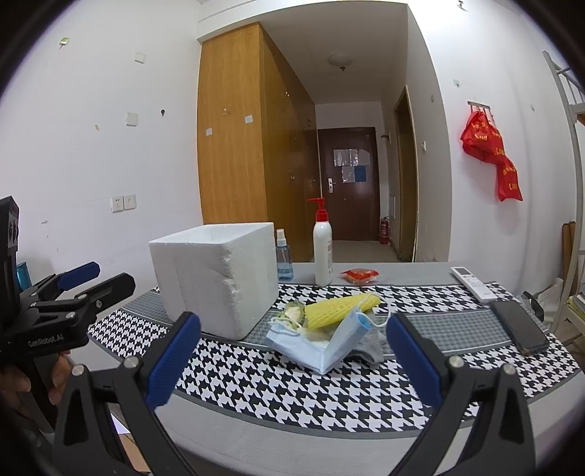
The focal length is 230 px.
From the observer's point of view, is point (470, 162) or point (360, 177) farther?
point (360, 177)

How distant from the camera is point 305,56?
185.9 cm

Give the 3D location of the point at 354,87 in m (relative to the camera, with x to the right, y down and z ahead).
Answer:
(0.947, -2.479, 2.700)

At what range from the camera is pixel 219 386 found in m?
0.233

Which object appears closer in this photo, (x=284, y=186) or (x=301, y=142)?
(x=284, y=186)

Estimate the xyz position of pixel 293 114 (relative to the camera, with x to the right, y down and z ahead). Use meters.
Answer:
(0.010, -1.535, 2.225)

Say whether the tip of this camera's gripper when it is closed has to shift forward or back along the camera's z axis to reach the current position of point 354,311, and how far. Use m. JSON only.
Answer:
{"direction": "forward", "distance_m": 0.115}

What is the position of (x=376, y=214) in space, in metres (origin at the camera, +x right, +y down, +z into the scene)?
(1.481, -0.614, 3.756)

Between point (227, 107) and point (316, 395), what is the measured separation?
1839 millimetres

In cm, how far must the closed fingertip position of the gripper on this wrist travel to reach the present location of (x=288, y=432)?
15.3

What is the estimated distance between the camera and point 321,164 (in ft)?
12.415

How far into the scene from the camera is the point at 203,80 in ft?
4.627

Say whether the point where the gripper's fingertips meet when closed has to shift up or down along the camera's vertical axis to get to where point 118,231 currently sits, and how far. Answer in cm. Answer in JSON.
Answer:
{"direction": "up", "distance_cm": 13.3}

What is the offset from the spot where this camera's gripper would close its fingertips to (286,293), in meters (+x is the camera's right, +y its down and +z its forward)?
(-0.016, 0.061, 0.360)

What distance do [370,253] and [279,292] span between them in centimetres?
293.6

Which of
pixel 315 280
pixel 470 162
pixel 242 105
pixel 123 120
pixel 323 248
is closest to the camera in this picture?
pixel 323 248

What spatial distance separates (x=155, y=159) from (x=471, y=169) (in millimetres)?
2052

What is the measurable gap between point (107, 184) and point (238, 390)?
125.6cm

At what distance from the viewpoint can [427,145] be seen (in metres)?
1.434

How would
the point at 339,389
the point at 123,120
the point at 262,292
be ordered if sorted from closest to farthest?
the point at 339,389, the point at 262,292, the point at 123,120

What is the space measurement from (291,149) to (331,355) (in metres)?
2.228

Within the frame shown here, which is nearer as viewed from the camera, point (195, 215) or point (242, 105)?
point (242, 105)

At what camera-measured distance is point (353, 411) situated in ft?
0.617

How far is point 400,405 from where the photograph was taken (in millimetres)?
179

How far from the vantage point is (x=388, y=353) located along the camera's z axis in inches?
10.66

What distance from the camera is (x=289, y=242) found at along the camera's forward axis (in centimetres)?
213.0

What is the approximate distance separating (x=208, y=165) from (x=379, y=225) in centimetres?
309.8
